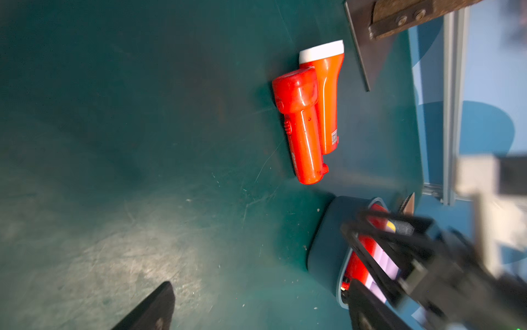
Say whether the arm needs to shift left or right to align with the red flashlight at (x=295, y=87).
Right.
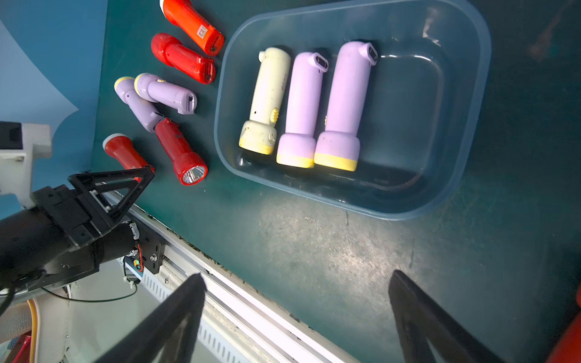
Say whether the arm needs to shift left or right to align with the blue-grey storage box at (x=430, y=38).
Right.
